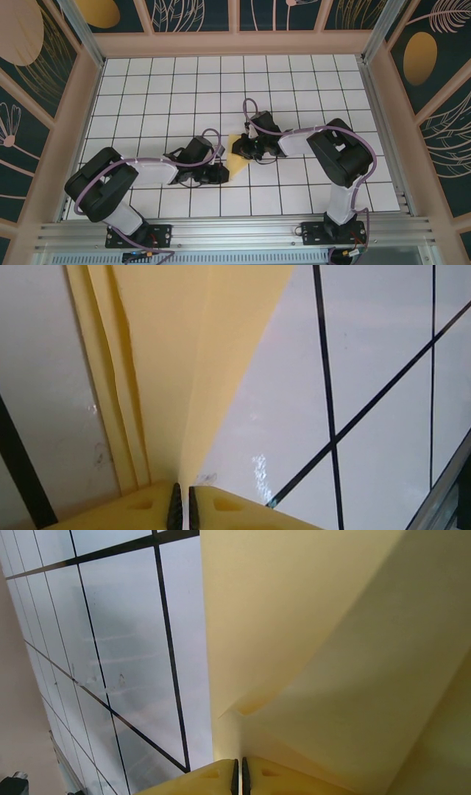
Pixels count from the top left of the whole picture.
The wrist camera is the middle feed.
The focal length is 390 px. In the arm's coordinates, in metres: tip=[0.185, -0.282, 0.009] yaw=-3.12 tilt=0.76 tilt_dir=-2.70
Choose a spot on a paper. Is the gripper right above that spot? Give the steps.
Paper: at (160, 300)
Going straight down, the gripper lands at: (175, 497)
Gap right in the picture ≈ -0.004 m
Gap up in the picture ≈ 0.048 m
Picture right, in the arm's axes = (cos(yaw), sin(yaw)) = (cos(-3.12), sin(-3.12)) = (-1.000, -0.022)
Picture up, in the arm's axes = (-sin(yaw), cos(yaw)) = (0.022, -1.000)
Move = gap right × picture right + gap up × picture up = -0.004 × (-1.000, -0.022) + 0.048 × (0.022, -1.000) = (0.005, -0.048) m
New position = tip + move = (0.185, -0.282) + (0.005, -0.048) = (0.190, -0.330) m
Length of the move = √(0.005² + (-0.048)²) = 0.048 m
Lined up (within 0.02 m)? 0.048 ≥ 0.02, so no
